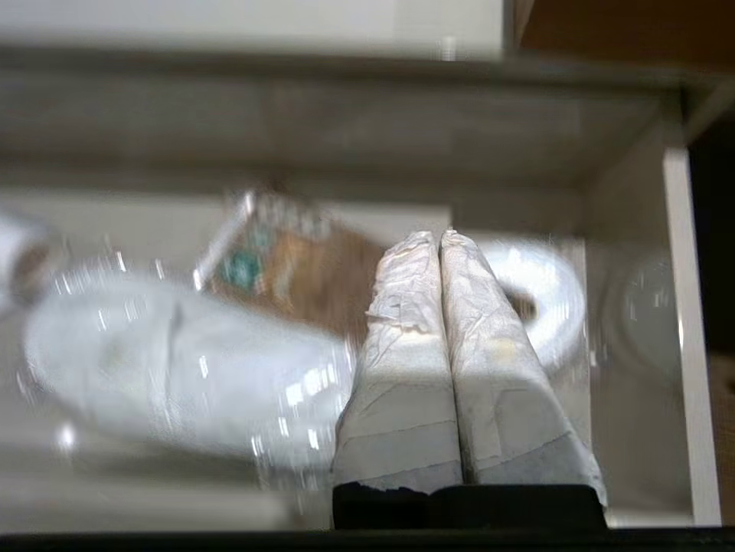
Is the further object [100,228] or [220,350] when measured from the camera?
[100,228]

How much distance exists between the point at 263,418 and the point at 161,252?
0.763ft

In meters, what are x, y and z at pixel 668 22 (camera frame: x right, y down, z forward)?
(0.152, -0.128, 0.241)

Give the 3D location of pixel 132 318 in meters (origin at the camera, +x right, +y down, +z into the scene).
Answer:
(-0.165, 0.030, 0.358)

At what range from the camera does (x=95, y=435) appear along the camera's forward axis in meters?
0.435

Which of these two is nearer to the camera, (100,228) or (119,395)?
(119,395)

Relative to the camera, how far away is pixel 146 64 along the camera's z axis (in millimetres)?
325

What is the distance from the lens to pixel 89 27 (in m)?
0.303

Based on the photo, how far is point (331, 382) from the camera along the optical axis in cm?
32.0

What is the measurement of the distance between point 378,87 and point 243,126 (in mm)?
127

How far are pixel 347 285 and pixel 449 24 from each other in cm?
19.2

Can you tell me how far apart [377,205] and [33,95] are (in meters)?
0.284

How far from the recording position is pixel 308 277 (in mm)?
395

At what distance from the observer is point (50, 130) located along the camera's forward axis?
44.4 centimetres

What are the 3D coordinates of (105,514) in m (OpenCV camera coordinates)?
(-0.149, 0.136, 0.289)

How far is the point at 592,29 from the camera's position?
253mm

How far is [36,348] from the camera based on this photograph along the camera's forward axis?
14.73 inches

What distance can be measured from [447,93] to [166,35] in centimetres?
17.5

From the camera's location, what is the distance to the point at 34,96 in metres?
0.381

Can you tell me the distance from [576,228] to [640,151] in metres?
0.116

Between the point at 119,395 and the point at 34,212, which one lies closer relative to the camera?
the point at 119,395
